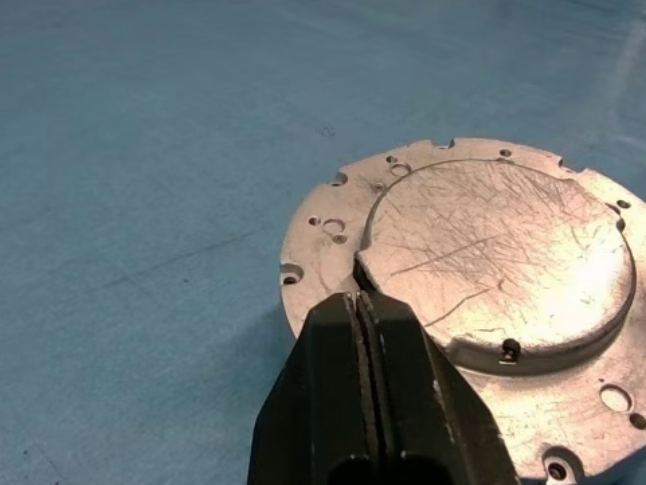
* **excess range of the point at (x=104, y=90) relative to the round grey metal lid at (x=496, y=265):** 14 cm.
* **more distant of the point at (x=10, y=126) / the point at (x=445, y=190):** The point at (x=10, y=126).
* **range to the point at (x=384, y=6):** 41 cm.
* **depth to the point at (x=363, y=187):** 14 cm.
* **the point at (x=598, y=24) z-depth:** 43 cm.
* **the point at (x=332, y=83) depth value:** 29 cm.
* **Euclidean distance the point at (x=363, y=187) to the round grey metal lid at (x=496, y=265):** 4 cm.
